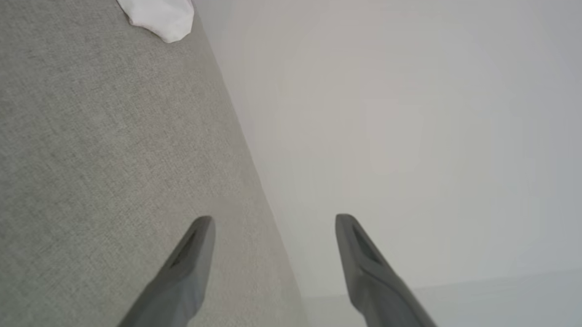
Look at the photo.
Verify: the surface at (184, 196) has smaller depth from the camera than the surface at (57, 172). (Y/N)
N

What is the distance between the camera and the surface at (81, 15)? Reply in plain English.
Maybe 174 millimeters.

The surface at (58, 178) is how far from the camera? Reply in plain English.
I'd say 143 millimeters.

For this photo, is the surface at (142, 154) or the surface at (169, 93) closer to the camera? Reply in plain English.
Closer: the surface at (142, 154)

